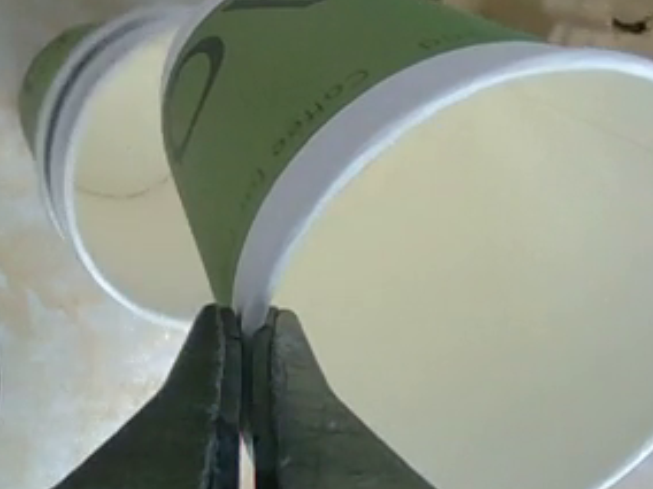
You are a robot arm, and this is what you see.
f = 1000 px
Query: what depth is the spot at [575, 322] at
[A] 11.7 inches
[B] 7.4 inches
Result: [B] 7.4 inches
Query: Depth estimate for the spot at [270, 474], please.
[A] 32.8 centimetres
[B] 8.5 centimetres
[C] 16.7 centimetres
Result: [B] 8.5 centimetres
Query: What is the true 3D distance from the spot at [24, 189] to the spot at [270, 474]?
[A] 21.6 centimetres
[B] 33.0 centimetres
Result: [B] 33.0 centimetres
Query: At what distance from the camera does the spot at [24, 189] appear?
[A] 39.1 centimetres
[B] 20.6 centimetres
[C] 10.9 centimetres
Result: [A] 39.1 centimetres
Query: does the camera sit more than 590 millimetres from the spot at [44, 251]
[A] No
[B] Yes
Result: [A] No
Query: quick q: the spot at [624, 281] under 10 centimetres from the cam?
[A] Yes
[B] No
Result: [B] No
